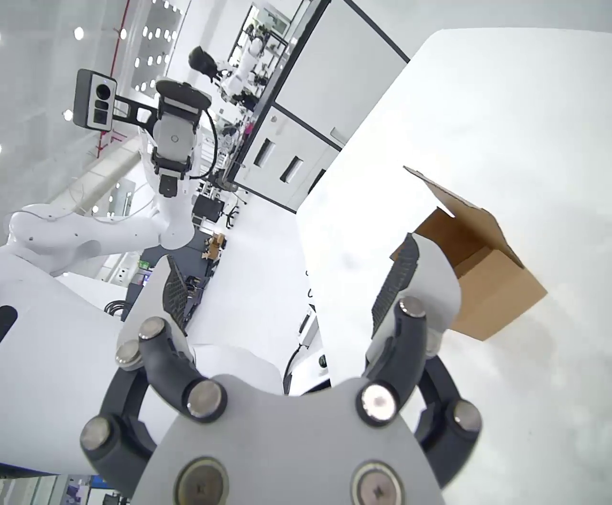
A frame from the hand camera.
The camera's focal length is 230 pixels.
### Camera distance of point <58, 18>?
2.923m

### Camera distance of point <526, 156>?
0.252m

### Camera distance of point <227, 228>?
4.634m

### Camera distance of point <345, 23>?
0.654m

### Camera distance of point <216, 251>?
4.460m

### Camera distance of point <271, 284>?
2.303m

